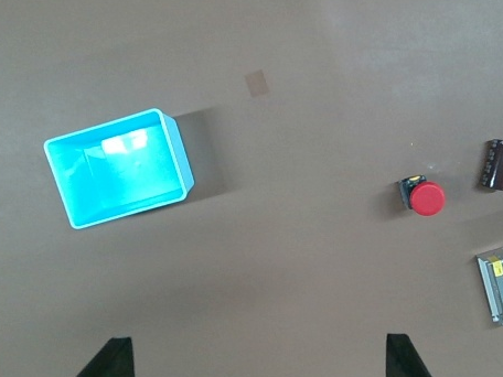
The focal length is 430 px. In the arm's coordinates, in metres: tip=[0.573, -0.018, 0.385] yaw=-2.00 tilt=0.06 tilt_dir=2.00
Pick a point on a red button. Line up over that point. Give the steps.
Red button: at (426, 195)
Going straight down, the gripper lands at: (294, 190)
Offset right in the picture ~ 0.150 m
Offset up in the picture ~ 0.003 m
Picture right, in the arm's axes = (cos(yaw), sin(yaw)) = (cos(-2.00), sin(-2.00)) = (-0.416, -0.909)
Picture up, in the arm's axes = (-sin(yaw), cos(yaw)) = (0.909, -0.416)
Move = offset right * picture right + offset up * picture up = 0.150 * (-0.416, -0.909) + 0.003 * (0.909, -0.416) = (-0.060, -0.138) m
Goal = tip + move = (0.573, -0.018) + (-0.060, -0.138) = (0.513, -0.156) m
Distance to move = sqrt((-0.060)**2 + (-0.138)**2) = 0.150 m
Lined up to begin with (within 0.02 m)? 0.150 >= 0.02, so no
